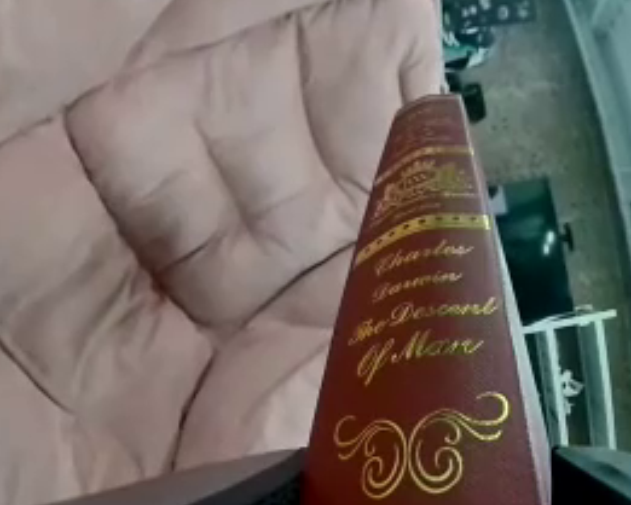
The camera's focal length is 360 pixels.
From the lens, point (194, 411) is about 17 in away.
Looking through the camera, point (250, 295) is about 21 in away.
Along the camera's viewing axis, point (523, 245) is 102 in out.
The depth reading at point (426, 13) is 17 in.
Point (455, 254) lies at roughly 4 in from the camera.
